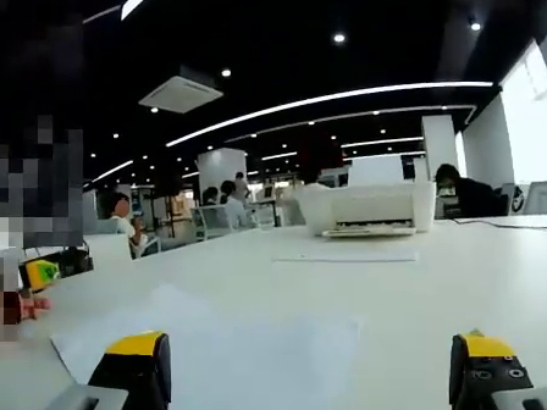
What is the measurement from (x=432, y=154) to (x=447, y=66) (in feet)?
7.127

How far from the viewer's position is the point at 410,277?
31.6cm

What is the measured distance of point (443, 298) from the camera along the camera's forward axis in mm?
228

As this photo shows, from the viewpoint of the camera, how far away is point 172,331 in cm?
23.7

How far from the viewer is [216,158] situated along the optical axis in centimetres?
563.5

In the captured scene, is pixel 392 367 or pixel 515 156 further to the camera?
pixel 515 156

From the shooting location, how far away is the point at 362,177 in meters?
0.992

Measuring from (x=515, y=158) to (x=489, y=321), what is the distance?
174.02 inches

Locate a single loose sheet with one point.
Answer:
[346,254]

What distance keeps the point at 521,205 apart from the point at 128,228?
14.602 feet

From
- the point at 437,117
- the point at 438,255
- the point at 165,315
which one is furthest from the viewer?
the point at 437,117

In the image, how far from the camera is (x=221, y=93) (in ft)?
10.943

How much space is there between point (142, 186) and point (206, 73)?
11.116ft

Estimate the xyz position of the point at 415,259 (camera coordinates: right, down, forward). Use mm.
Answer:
(248, 94, 396)

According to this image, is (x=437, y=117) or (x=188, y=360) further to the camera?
(x=437, y=117)

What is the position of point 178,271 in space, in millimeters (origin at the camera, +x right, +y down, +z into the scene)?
(-204, 137, 510)

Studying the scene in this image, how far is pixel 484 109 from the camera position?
3.608 metres

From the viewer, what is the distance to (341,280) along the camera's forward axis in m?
0.360

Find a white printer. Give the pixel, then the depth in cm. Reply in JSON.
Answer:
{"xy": [368, 210], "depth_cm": 74.2}
